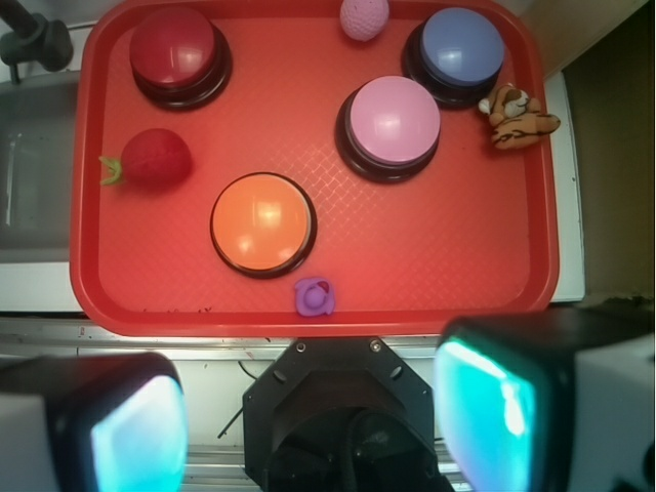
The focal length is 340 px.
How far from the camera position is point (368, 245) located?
28.9 centimetres

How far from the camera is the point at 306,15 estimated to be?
0.298 m

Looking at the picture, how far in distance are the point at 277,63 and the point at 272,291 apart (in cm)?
20.2

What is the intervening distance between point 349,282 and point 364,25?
0.218 metres

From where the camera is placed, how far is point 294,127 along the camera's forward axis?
293 mm

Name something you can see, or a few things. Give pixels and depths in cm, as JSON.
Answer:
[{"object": "strawberry", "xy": [155, 158], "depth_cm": 25.1}, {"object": "red button", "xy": [175, 49], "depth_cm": 26.3}]

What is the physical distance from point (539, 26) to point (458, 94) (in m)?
0.121

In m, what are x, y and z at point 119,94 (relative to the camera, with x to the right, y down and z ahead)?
(-0.173, -0.141, 0.292)

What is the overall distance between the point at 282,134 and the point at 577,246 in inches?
11.35

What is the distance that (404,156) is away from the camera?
0.860ft

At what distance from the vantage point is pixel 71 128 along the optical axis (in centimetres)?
30.7

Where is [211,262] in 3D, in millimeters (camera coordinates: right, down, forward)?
(-85, 10, 286)

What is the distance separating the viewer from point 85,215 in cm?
27.6

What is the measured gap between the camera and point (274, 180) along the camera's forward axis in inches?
10.40

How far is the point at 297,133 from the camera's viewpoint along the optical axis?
0.293 m
